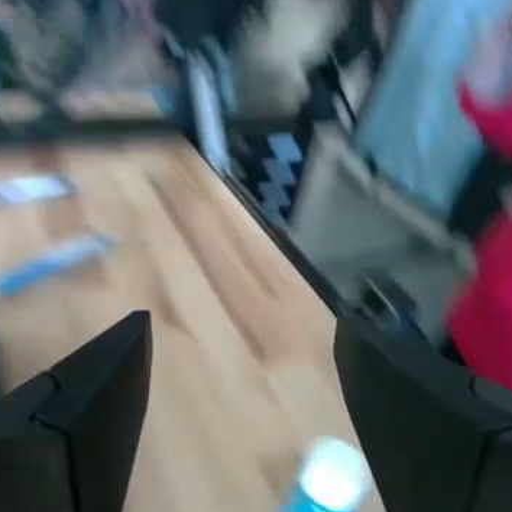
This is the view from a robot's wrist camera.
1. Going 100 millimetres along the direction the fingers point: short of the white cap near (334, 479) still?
Nope
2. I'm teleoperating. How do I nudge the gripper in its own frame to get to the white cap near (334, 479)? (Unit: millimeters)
Right 49 millimetres, then down 107 millimetres, then forward 65 millimetres
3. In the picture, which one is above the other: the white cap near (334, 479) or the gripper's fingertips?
The gripper's fingertips
